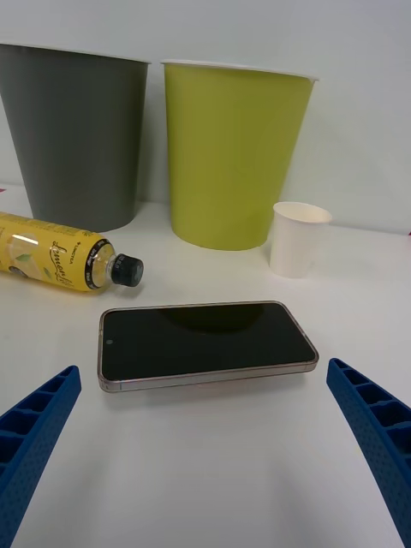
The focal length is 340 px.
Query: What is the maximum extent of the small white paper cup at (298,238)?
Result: Approximately 10.0 cm.
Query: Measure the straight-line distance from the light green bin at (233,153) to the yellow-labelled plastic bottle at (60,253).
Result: Approximately 23.5 cm.
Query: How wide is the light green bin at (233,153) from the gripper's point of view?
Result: Approximately 16.8 cm.
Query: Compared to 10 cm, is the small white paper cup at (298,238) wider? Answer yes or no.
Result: No.
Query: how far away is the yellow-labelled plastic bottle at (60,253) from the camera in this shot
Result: Approximately 32.9 cm.
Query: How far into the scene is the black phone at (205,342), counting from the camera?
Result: Approximately 25.7 cm.
